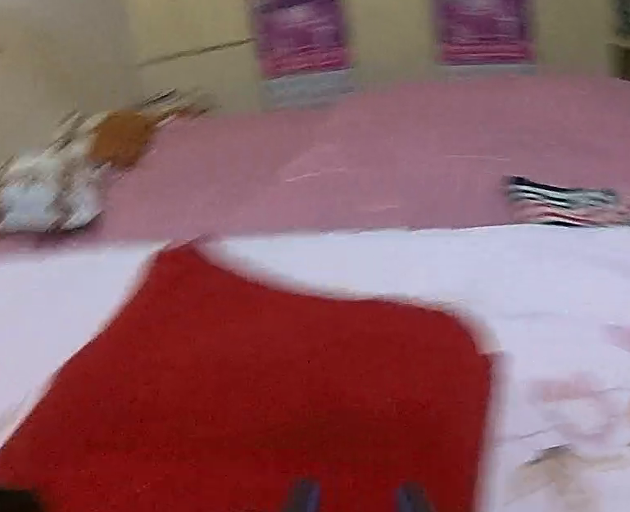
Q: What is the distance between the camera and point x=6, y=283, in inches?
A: Somewhere near 19.0 inches.
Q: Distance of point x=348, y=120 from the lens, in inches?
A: It's roughly 63.6 inches from the lens.
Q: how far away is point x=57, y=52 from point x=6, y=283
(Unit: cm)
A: Estimated: 189.1 centimetres.
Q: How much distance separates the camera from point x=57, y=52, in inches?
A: Roughly 80.9 inches from the viewpoint.
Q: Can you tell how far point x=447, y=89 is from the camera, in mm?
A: Point x=447, y=89 sits about 1793 millimetres away.
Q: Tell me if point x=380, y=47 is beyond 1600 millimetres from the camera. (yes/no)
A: Yes
